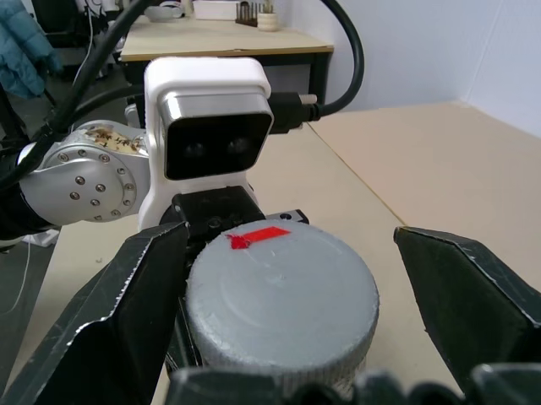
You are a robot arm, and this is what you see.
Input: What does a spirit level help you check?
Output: It helps you check whether a surface is perfectly horizontal or vertical.
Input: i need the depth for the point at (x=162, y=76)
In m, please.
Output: 0.117 metres
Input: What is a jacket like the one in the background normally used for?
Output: Keeping a person warm
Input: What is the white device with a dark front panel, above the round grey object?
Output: It looks like a camera with a cable plugged into its side.
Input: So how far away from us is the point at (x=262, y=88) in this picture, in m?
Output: 0.131 metres
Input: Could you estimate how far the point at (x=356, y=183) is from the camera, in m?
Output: 0.477 metres
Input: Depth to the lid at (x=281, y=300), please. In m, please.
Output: 0.078 metres
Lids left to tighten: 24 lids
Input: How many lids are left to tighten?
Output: There are 24 lids left to tighten.
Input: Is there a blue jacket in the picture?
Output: Yes, there is a blue jacket in the background.
